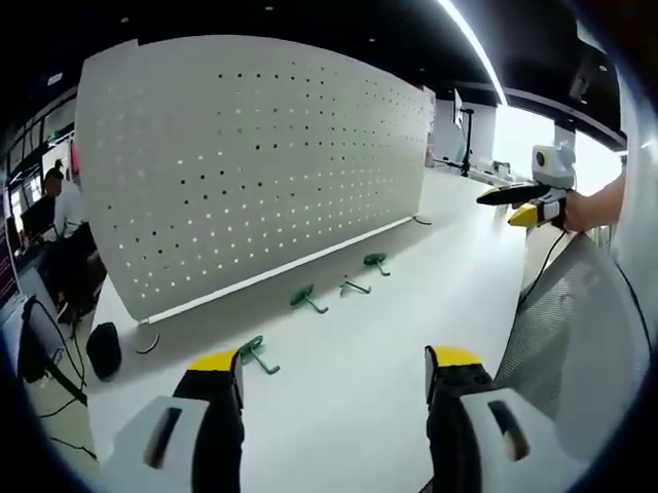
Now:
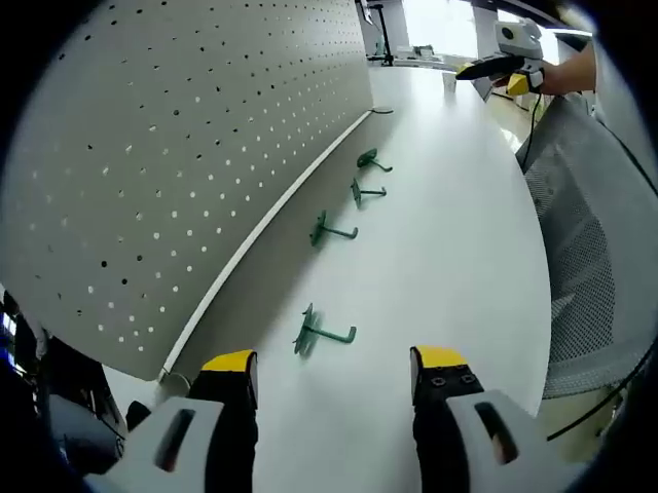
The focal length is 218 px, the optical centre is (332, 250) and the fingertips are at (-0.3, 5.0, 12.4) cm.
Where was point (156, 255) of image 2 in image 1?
[188, 251]
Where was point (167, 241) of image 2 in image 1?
[199, 247]
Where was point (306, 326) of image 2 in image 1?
[251, 349]
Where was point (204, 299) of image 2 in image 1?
[200, 298]
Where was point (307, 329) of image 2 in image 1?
[250, 351]
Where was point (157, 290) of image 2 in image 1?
[177, 271]
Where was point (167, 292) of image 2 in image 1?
[182, 276]
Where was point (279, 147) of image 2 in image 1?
[308, 223]
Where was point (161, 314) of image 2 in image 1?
[170, 287]
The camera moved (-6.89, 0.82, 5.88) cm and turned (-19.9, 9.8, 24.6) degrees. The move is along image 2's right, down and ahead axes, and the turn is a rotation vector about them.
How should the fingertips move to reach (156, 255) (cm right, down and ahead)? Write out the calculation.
In image 1: (188, 251)
Lens distortion: too large to triangulate
Estimated depth ≈ 14.8 cm
Right of the camera ≈ -15.7 cm
Down from the camera ≈ 0.4 cm
Offset = (right, down, depth) - fingertips = (-15.7, 0.4, 14.8) - (-0.3, 5.0, 12.4) = (-15.4, -4.6, 2.4) cm
Between the fingers? no
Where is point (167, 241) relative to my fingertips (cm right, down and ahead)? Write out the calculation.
In image 1: (199, 247)
Lens distortion: too large to triangulate
Estimated depth ≈ 15.6 cm
Right of the camera ≈ -15.0 cm
Down from the camera ≈ -0.8 cm
Offset = (right, down, depth) - fingertips = (-15.0, -0.8, 15.6) - (-0.3, 5.0, 12.4) = (-14.7, -5.8, 3.2) cm
Between the fingers? no
